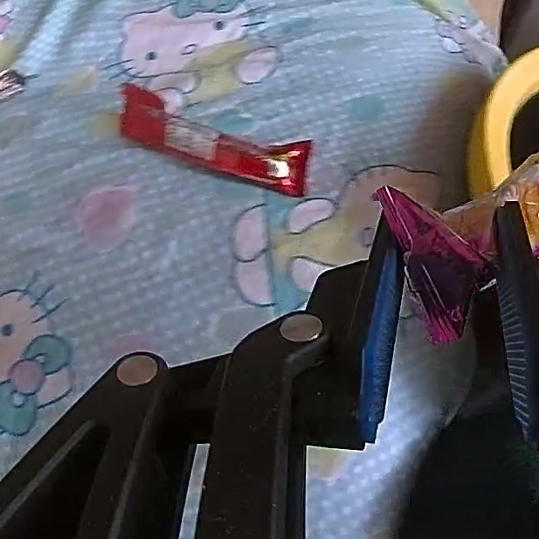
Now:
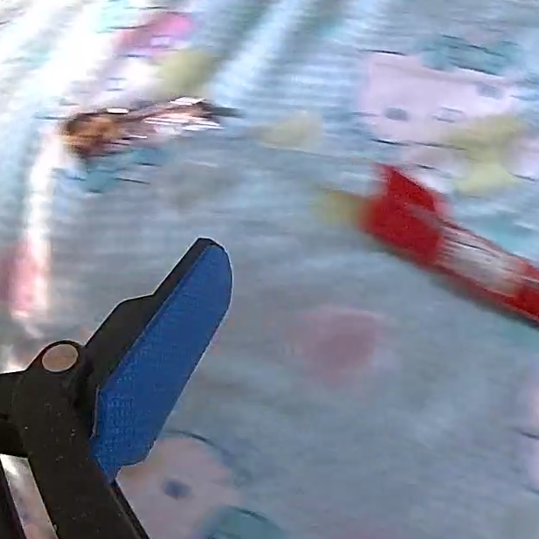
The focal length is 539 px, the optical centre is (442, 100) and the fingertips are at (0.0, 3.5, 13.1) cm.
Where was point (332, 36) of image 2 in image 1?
[106, 8]
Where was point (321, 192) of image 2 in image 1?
[94, 116]
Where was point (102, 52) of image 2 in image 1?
out of view
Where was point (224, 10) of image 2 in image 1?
[28, 6]
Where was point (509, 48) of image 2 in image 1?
out of view
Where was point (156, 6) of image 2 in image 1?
out of view
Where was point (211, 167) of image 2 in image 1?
[22, 115]
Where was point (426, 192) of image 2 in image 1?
[160, 100]
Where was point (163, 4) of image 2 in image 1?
out of view
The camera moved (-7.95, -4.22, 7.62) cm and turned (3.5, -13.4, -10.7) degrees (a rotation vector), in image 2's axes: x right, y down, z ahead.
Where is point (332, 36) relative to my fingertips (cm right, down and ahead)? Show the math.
Match in image 1: (106, 8)
Lens distortion: too large to triangulate
Estimated depth ~ 28.2 cm
Right of the camera ~ -5.9 cm
Down from the camera ~ -3.4 cm
From the fingertips = (right, down, depth) - fingertips = (-5.9, -3.4, 28.2) - (0.0, 3.5, 13.1) = (-5.9, -6.9, 15.1) cm
Would closing now pinch that exact spot? no
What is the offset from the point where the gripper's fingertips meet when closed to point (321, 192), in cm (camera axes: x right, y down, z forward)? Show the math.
Match in image 1: (94, 116)
Lens distortion: too large to triangulate
Estimated depth ~ 21.4 cm
Right of the camera ~ -4.9 cm
Down from the camera ~ 3.8 cm
From the fingertips = (right, down, depth) - fingertips = (-4.9, 3.8, 21.4) - (0.0, 3.5, 13.1) = (-4.9, 0.3, 8.3) cm
Would closing now pinch that exact spot? no
